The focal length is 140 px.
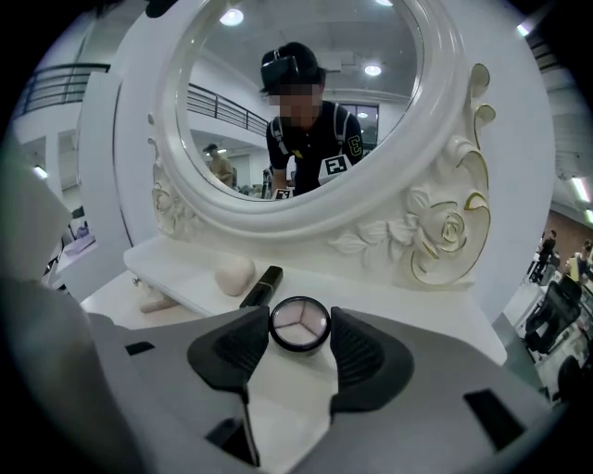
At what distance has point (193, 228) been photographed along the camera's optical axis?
252mm

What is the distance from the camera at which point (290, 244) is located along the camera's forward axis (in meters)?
0.198

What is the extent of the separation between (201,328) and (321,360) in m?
0.099

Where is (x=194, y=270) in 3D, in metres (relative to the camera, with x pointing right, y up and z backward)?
(-0.172, -0.053, -0.194)

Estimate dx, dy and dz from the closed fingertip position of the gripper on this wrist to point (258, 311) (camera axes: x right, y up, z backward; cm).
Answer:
(-2.2, 0.1, 1.6)

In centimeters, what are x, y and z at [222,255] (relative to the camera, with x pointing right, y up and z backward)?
(-14.2, -3.3, -23.9)

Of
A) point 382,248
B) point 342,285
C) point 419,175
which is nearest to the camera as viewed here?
point 419,175

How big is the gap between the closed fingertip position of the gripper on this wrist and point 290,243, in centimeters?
9.9

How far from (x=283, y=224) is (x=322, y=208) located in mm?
52

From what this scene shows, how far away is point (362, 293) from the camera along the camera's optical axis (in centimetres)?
17.0

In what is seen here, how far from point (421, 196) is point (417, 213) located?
19 mm

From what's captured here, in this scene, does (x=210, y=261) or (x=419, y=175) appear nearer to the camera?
(x=419, y=175)

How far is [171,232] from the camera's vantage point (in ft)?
0.910

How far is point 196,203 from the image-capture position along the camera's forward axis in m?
0.202

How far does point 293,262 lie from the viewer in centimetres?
21.0

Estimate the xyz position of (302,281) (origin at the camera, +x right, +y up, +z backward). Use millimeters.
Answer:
(4, -61, -190)

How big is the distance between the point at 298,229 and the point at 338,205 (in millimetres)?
54

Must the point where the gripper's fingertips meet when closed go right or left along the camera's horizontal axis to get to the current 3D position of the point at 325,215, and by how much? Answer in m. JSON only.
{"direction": "right", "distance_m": 0.036}

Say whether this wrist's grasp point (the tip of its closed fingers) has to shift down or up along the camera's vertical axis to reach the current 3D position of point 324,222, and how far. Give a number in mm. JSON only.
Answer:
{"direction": "up", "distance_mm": 71}

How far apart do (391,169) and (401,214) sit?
0.054 meters

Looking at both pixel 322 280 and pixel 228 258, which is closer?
pixel 322 280

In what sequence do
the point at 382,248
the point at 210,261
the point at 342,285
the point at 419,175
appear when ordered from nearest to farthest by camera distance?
the point at 419,175, the point at 382,248, the point at 342,285, the point at 210,261

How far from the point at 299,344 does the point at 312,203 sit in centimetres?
13.3

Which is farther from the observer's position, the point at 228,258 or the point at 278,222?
the point at 228,258

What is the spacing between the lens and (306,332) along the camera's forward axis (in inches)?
3.64

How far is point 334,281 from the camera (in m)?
0.191

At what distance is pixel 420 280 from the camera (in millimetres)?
150
